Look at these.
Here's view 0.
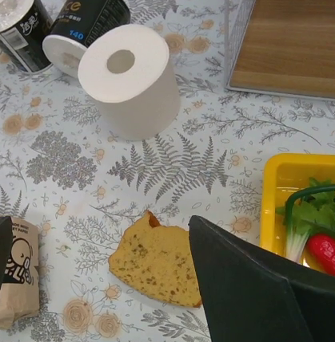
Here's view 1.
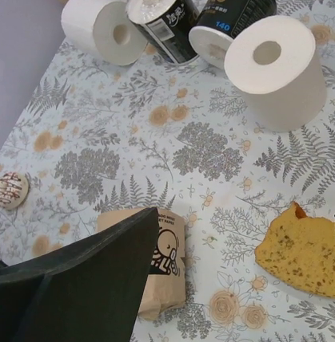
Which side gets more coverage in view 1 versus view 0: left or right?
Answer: Left
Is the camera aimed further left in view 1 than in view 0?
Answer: Yes
